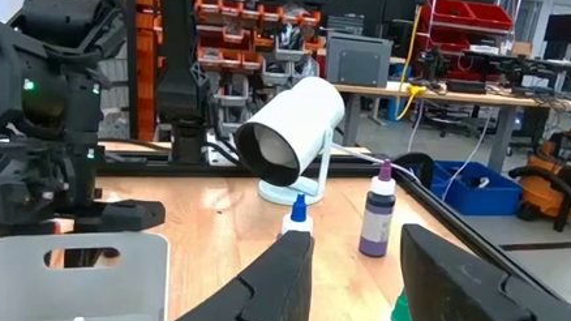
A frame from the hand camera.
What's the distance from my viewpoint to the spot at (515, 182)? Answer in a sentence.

The spot at (515, 182) lies at roughly 261.0 cm from the camera.

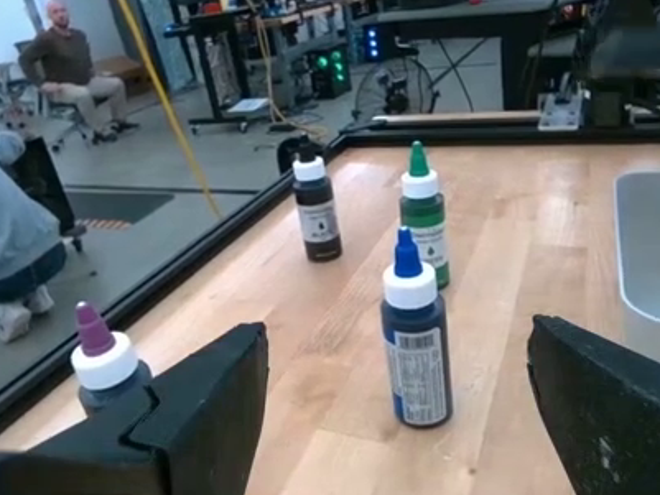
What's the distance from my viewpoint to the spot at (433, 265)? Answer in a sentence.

The spot at (433, 265) lies at roughly 41.6 cm from the camera.

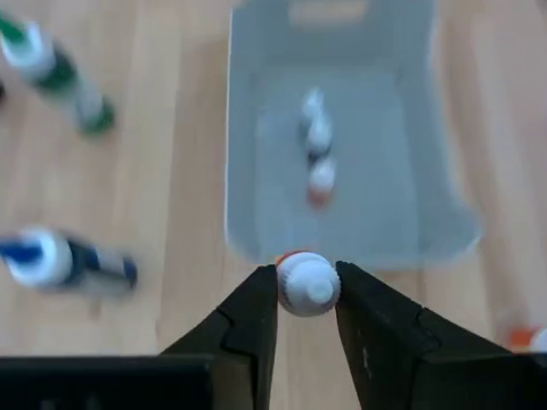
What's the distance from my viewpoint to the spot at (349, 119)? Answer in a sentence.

The spot at (349, 119) lies at roughly 30.6 cm from the camera.

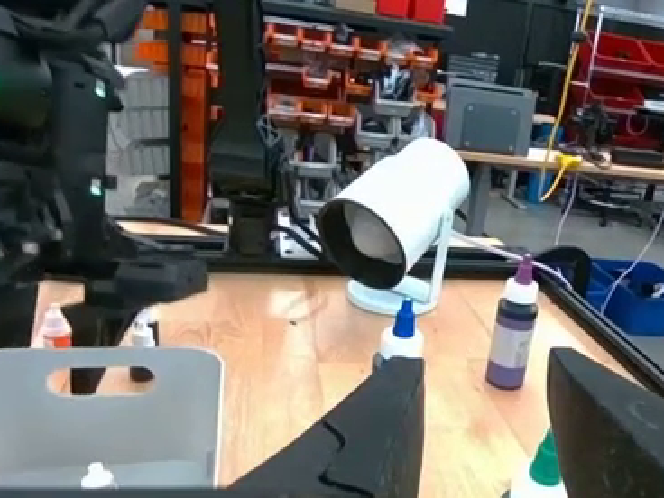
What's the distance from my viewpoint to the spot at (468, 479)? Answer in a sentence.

The spot at (468, 479) lies at roughly 37.7 cm from the camera.

